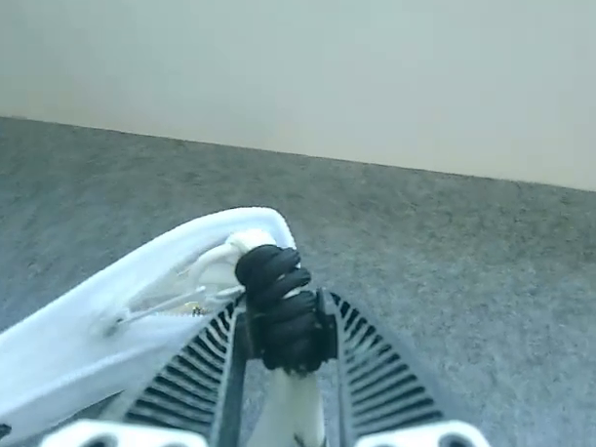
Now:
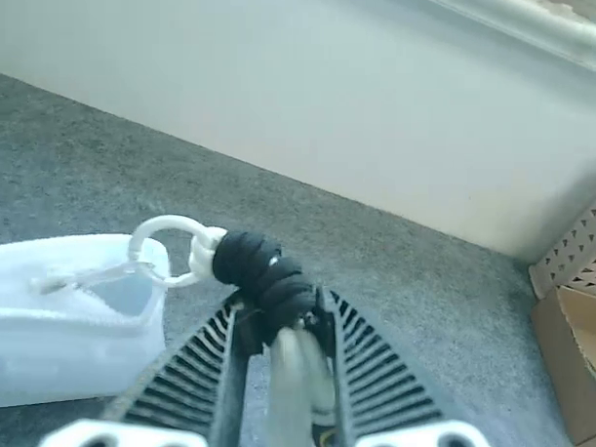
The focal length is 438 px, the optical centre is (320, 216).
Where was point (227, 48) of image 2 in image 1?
[300, 38]
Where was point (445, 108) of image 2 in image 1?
[586, 35]
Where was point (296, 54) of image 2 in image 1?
[379, 21]
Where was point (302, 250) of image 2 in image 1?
[432, 251]
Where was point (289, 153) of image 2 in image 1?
[392, 139]
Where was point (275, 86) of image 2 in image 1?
[362, 66]
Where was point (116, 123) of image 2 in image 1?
[208, 150]
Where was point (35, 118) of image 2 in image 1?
[132, 164]
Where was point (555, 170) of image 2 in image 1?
out of view
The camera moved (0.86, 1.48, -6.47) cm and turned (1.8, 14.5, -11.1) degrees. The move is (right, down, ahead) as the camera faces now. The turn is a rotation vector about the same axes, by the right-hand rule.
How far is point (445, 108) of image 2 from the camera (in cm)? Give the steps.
Match in image 1: (586, 35)
Lens distortion: small
Corrected for the turn = (586, 35) rotated by (-1.8, -14.5, 11.1) degrees = (474, 108)
Disparity in x = 474 - 445 = 29 px
Pixels from centre = 474 - 320 = 154 px
Depth = (focal length · move right - pixels from centre · move ahead) / disparity = (438 · 0.86 - 154 · (-6.47)) / 29 = (376.68 - (-996.38)) / 29 = 1373.06 / 29 = 47.3 cm
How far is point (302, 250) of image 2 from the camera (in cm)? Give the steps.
Match in image 1: (432, 251)
Lens distortion: small
Corrected for the turn = (432, 251) rotated by (-1.8, -14.5, 11.1) degrees = (310, 273)
Disparity in y = 273 - 250 = 23 px
Pixels from centre = 273 - 216 = 57 px
Depth = (focal length · move down - pixels from centre · move ahead) / disparity = (438 · 1.48 - 57 · (-6.47)) / 23 = (648.24 - (-368.79)) / 23 = 1017.03 / 23 = 44.2 cm
